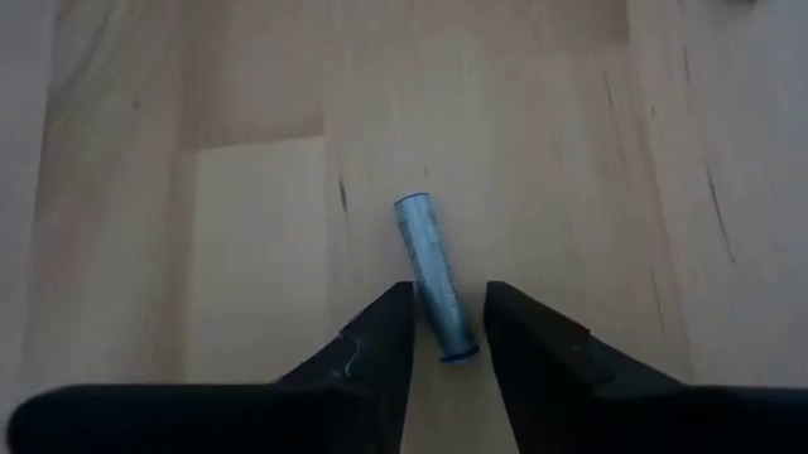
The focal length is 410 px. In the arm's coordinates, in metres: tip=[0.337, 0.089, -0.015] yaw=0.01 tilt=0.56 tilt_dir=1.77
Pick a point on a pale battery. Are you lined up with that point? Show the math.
Pale battery: pixel (433, 274)
Where the gripper would land: (446, 299)
Offset right in the picture ≈ -0.003 m
Offset up in the picture ≈ 0.006 m
Picture right, in the arm's axes = (cos(yaw), sin(yaw)) = (cos(0.01), sin(0.01)) = (1.000, 0.010)
Picture up, in the arm's axes = (-sin(yaw), cos(yaw)) = (-0.010, 1.000)
Move = offset right × picture right + offset up × picture up = -0.003 × (1.000, 0.010) + 0.006 × (-0.010, 1.000) = (-0.003, 0.006) m
Target = tip + move = (0.337, 0.089) + (-0.003, 0.006) = (0.334, 0.095) m
Distance to move = √((-0.003)² + 0.006²) = 0.007 m
Lined up (within 0.02 m)? 0.007 < 0.02, so yes
